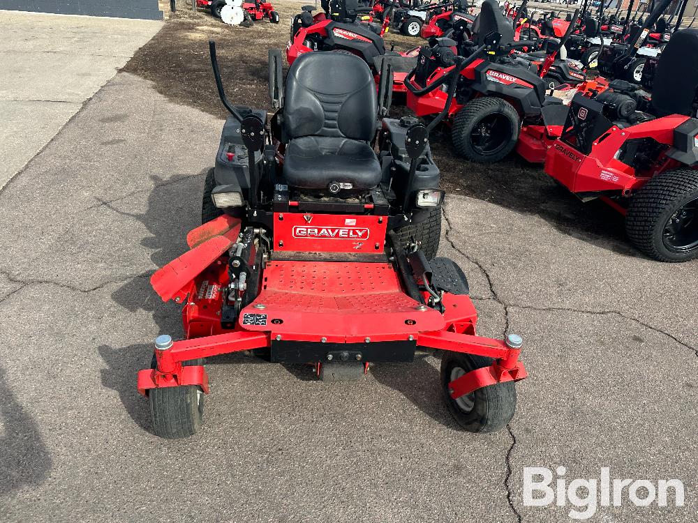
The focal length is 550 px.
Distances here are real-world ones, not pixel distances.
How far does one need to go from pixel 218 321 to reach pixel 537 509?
6.22 ft

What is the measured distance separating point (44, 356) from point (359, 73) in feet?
9.28

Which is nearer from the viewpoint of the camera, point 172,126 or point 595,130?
point 595,130

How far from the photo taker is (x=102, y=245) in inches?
173

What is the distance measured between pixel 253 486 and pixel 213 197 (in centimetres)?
163

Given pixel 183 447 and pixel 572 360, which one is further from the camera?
pixel 572 360

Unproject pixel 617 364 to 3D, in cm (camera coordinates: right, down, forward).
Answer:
(178, 68, 364)

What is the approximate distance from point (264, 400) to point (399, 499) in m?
0.93

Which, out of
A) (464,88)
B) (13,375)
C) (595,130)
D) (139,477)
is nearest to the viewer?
(139,477)

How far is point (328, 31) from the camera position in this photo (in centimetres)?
923

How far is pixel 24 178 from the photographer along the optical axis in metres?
5.46

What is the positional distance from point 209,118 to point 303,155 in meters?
4.49

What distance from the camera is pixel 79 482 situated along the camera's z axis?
256 cm

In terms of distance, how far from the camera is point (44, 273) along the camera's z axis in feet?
13.1

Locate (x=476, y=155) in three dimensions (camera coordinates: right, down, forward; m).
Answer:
(1.59, -1.32, 6.88)

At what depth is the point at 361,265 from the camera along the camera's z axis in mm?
3357

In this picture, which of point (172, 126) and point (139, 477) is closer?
point (139, 477)

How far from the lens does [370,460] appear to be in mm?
2811

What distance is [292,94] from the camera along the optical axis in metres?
4.01

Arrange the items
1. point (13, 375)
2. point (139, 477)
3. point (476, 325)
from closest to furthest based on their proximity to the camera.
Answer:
point (139, 477) < point (13, 375) < point (476, 325)

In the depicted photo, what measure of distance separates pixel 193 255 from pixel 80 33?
11455mm

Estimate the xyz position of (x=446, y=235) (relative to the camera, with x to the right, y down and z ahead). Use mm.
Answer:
(905, -243, 5113)

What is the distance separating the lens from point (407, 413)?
3.11 m
